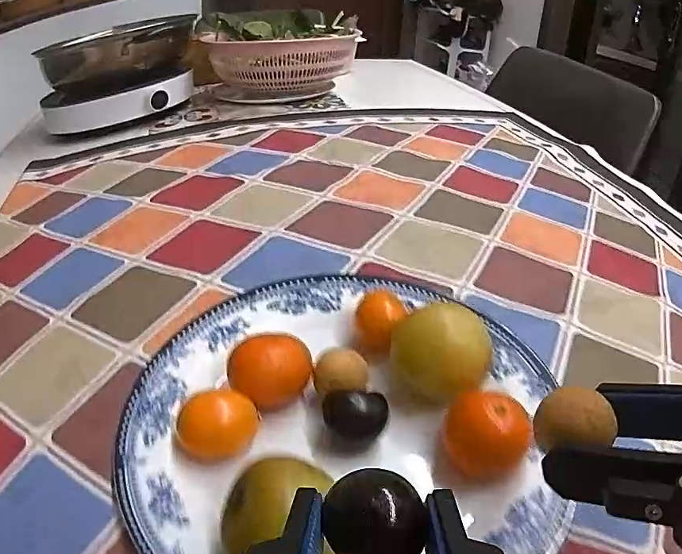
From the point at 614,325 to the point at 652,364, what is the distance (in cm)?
4.0

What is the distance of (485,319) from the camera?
0.273 metres

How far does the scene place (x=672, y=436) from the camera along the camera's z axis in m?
0.122

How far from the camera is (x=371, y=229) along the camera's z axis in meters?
0.382

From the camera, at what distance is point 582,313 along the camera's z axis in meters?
0.307

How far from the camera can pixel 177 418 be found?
0.199m

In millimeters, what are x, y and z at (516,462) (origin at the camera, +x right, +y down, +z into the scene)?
(75, 77, 188)

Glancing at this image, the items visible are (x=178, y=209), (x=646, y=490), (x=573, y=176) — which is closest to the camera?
(x=646, y=490)

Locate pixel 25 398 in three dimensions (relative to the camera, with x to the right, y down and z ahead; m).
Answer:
(-0.185, 0.060, 0.236)

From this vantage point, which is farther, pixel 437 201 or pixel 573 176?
pixel 573 176

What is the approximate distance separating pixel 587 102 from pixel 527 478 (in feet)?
2.323

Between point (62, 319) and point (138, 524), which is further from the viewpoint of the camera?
point (62, 319)

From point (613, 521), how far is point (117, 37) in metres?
0.718

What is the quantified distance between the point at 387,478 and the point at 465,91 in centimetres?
87.7

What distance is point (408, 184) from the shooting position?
1.505 feet

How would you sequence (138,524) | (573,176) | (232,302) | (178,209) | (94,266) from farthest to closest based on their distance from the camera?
(573,176)
(178,209)
(94,266)
(232,302)
(138,524)

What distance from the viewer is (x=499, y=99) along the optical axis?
850 millimetres

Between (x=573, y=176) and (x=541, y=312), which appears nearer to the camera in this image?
(x=541, y=312)

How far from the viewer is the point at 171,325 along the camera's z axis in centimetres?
28.6

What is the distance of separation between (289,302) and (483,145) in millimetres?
405

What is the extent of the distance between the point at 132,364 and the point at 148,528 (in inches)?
4.50

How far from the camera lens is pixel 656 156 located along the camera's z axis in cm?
139.0

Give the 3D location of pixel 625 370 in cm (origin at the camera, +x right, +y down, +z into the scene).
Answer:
(17.6, 5.1, 26.2)
